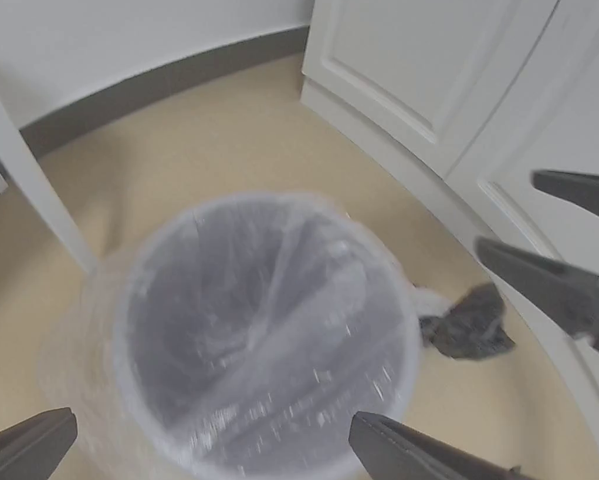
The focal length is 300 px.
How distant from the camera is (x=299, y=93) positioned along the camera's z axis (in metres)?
0.80

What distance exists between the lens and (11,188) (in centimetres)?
45.3

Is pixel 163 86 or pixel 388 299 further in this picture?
pixel 163 86

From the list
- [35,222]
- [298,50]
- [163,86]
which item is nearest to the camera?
[35,222]

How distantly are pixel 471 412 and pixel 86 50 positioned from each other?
38.50 inches

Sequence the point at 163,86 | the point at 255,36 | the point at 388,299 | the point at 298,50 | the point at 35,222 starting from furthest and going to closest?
the point at 298,50, the point at 255,36, the point at 163,86, the point at 35,222, the point at 388,299

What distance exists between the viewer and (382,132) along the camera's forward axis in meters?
0.65

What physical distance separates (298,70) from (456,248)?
0.65m

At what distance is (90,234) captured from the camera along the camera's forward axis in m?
0.45

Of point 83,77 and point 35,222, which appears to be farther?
point 83,77

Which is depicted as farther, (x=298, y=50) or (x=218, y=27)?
(x=298, y=50)

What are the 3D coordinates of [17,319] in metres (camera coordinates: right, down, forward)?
(-0.445, 0.125, 0.336)

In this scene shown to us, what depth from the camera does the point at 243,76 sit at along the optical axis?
31.51 inches

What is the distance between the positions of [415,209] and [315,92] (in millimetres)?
357

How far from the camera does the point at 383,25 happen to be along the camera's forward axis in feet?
1.65

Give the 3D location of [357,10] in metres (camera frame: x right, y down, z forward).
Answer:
(0.134, -0.430, 0.515)

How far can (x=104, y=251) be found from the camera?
0.44m

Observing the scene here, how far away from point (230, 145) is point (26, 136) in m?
0.45

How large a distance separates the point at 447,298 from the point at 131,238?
58.9 cm

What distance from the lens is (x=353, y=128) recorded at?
0.71 m

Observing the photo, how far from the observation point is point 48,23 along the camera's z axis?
356 millimetres

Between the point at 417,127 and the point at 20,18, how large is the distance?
0.75 meters

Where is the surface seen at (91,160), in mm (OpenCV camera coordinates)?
(-431, -182, 536)
